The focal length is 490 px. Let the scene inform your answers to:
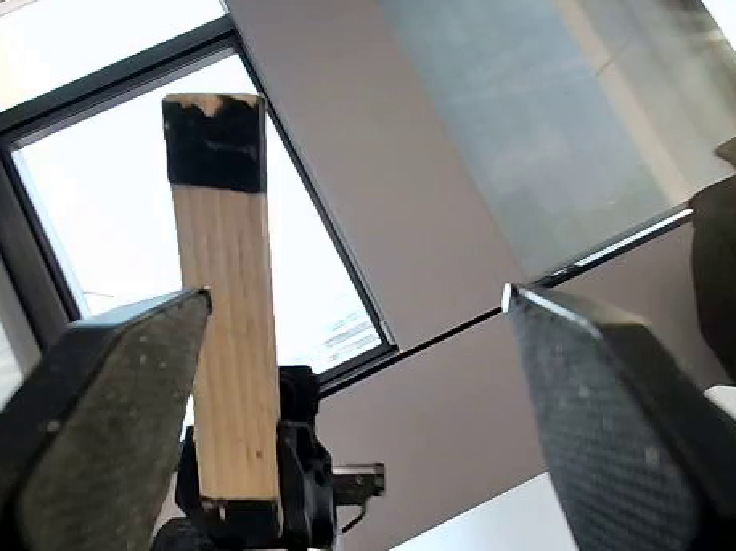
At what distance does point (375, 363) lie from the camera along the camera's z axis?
5.079 ft

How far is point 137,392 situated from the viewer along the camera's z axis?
7.6cm

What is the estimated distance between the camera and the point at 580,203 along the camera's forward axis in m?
1.63

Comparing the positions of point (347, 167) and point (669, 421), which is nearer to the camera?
point (669, 421)

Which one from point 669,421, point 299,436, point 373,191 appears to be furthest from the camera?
point 373,191

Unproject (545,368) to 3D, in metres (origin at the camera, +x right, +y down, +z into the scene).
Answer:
(0.031, 0.016, 0.084)

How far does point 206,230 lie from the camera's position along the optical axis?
192 millimetres

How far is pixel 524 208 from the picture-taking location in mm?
1632

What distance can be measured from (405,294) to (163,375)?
1480 millimetres

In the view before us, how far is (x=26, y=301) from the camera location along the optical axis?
1.58 m

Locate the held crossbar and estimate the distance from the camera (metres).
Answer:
[228,323], 0.204 metres

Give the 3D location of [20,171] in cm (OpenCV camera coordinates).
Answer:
(-118.2, -35.6, 167.4)

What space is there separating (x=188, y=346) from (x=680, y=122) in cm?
199.5

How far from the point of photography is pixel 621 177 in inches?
64.67

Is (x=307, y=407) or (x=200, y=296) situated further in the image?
(x=307, y=407)

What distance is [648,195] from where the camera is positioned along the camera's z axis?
1631 mm

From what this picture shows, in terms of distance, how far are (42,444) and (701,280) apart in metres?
1.40
